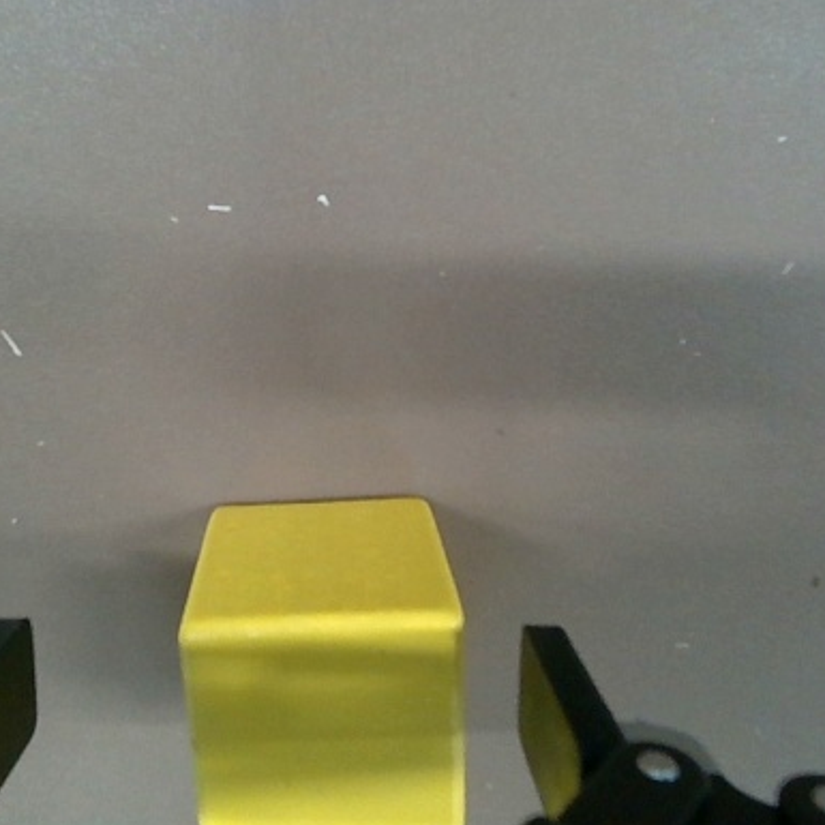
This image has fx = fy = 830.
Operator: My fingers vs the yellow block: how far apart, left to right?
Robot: Right: 0.3 inches
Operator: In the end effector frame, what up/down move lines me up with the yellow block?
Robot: Up: 0.6 inches
